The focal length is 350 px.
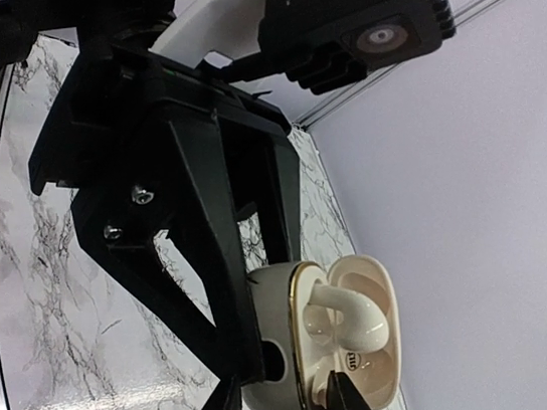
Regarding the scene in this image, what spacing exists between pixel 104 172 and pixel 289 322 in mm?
74

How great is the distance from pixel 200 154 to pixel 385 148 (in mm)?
762

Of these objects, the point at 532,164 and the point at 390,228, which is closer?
the point at 532,164

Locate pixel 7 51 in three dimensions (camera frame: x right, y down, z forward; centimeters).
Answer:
(-24.1, -14.0, 22.9)

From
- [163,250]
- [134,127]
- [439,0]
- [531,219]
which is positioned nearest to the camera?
[439,0]

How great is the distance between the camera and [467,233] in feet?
2.121

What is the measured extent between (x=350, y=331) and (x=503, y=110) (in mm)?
742

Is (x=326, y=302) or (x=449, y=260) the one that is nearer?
(x=326, y=302)

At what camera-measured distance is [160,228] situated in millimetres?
116

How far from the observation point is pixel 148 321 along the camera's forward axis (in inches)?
13.91

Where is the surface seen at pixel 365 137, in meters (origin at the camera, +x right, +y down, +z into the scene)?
(0.226, -0.168, 0.825)

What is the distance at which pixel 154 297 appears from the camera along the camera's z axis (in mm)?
105

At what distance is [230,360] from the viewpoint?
0.092 metres

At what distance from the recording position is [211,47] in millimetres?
109

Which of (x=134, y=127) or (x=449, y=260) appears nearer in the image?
(x=134, y=127)

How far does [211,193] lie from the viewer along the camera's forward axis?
9.3cm

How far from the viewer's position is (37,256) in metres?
0.291

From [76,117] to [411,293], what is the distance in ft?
2.474

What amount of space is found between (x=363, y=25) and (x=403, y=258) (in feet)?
2.378

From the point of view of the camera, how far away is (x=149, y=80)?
90 mm

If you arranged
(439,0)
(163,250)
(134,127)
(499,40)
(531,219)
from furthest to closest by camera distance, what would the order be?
1. (499,40)
2. (531,219)
3. (163,250)
4. (134,127)
5. (439,0)

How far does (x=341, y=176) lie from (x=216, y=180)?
0.789m

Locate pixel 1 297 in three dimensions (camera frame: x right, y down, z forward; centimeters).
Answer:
(-25.3, 8.4, 24.5)
